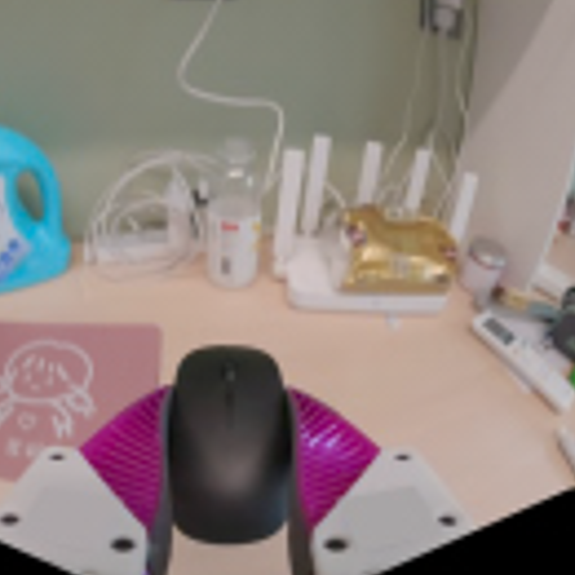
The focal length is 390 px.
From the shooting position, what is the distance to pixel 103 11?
1.163 ft

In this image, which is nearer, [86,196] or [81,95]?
[81,95]

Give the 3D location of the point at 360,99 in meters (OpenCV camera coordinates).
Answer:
(0.119, -0.278, 0.530)

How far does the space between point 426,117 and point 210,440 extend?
625 millimetres

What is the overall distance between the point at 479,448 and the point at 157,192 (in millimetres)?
535

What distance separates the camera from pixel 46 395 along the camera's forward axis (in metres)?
0.32

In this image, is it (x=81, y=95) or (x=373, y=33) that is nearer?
(x=81, y=95)

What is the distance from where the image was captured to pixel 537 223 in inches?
19.32

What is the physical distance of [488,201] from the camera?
58.5 centimetres

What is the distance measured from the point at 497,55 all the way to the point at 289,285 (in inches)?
20.14

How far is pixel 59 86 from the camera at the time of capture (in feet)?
1.30

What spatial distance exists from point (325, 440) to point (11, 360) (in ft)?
1.27

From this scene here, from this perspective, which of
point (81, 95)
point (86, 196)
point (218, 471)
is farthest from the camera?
point (86, 196)

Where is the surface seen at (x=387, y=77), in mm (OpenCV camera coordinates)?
(165, -314, 519)

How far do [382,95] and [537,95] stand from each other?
10.15 inches

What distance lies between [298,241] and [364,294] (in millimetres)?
137

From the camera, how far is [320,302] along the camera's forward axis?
0.47m

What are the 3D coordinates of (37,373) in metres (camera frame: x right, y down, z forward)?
(-0.257, 0.098, 0.340)

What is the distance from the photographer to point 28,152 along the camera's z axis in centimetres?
36.4

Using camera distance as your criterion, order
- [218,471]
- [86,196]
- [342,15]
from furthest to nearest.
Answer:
1. [86,196]
2. [342,15]
3. [218,471]

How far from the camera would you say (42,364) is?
1.149 ft

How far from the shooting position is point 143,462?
94mm

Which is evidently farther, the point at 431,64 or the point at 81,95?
the point at 431,64
